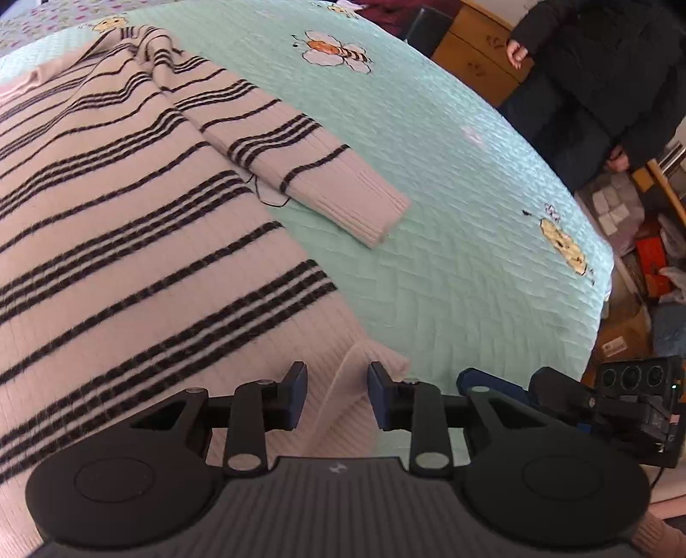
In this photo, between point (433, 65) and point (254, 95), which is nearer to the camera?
point (254, 95)

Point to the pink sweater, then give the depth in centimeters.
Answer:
(129, 193), 16.9 centimeters

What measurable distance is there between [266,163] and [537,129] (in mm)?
949

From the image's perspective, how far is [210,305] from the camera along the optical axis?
0.158 meters

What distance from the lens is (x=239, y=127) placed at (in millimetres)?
227

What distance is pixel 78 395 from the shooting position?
110mm

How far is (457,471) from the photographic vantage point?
58 millimetres

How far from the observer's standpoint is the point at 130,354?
131 mm

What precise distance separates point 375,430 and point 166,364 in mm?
109

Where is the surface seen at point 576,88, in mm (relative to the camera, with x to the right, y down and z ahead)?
(656, -557, 551)

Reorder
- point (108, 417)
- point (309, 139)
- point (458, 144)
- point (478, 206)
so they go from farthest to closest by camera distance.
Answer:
point (458, 144) → point (478, 206) → point (309, 139) → point (108, 417)

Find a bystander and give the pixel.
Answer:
(600, 86)

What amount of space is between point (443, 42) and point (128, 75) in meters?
1.288

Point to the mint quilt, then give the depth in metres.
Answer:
(450, 215), 0.287 metres

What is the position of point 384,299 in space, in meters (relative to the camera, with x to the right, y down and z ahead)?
(0.031, 0.005, 0.212)

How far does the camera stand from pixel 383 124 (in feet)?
1.092

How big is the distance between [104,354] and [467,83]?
1.392 metres

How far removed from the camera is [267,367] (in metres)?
0.154

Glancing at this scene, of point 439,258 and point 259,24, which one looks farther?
point 259,24

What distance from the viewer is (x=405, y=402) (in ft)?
0.326
